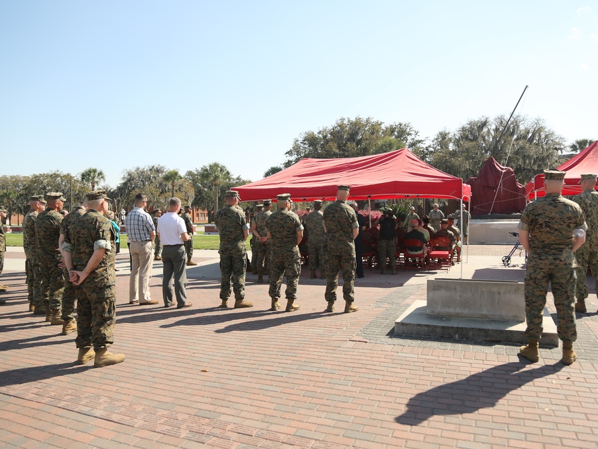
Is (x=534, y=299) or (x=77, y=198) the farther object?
(x=77, y=198)

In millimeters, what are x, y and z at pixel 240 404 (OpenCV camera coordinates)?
(-513, 1583, 3984)

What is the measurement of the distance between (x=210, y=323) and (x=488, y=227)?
18.7 metres

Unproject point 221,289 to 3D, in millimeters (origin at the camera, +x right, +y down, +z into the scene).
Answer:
(-1359, 1147, 7978)

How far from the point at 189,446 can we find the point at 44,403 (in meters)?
1.72

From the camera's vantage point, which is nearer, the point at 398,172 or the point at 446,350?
the point at 446,350

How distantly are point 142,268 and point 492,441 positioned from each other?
6.76 metres

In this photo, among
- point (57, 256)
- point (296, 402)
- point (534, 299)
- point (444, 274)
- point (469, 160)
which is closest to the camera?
point (296, 402)

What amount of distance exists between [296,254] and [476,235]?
56.3 feet

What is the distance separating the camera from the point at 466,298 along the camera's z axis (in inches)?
242

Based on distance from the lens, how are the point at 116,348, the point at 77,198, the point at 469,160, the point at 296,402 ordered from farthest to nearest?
the point at 77,198, the point at 469,160, the point at 116,348, the point at 296,402

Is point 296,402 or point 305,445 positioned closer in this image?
point 305,445

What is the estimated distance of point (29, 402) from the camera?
4158 millimetres

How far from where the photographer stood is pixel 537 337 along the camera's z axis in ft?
15.9

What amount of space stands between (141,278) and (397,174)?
23.3 ft

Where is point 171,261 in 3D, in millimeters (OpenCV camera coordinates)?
(-2275, 659, 8087)

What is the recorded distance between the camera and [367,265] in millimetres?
13157

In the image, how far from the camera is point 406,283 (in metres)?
10.3

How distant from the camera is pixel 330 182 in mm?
12794

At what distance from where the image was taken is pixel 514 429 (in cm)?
341

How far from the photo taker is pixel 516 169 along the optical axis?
44.3 metres

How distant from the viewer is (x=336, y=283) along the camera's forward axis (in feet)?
24.4

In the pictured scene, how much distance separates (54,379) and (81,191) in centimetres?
6010
